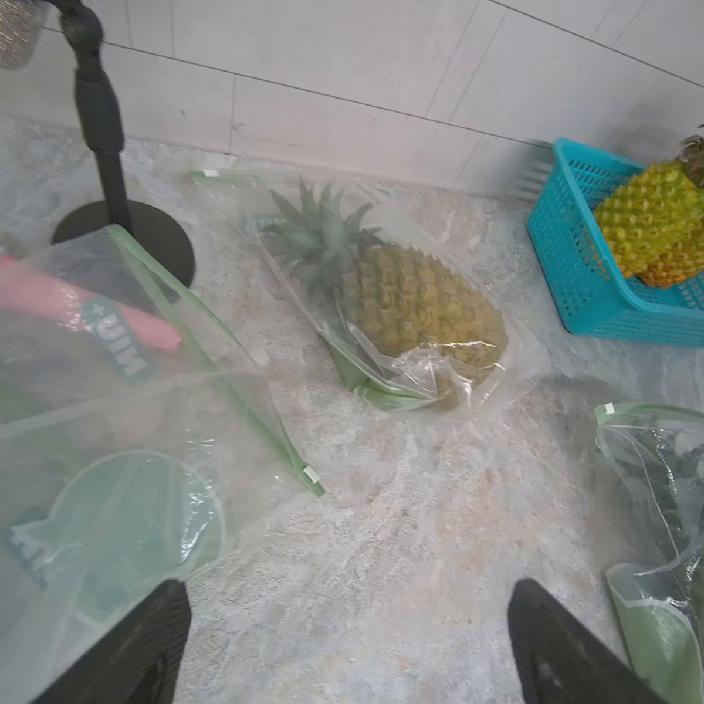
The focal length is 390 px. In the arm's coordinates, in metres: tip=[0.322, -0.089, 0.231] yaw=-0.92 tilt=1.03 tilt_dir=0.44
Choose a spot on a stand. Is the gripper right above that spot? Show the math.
Stand: pixel (147, 223)
Where the gripper would land: (248, 606)
Offset right in the picture ~ -0.129 m
Offset up in the picture ~ 0.279 m
Picture right, in the arm's axes = (cos(yaw), sin(yaw)) = (cos(-0.92), sin(-0.92)) = (0.606, -0.796)
Picture up, in the arm's axes = (-sin(yaw), cos(yaw)) = (0.796, 0.606)
Move = offset right * picture right + offset up * picture up = -0.129 * (0.606, -0.796) + 0.279 * (0.796, 0.606) = (0.144, 0.272) m
Goal = tip + move = (0.322, -0.089) + (0.144, 0.272) = (0.466, 0.183) m
Length of the move = sqrt(0.144**2 + 0.272**2) = 0.308 m
Lined up (within 0.02 m)? 0.308 >= 0.02, so no
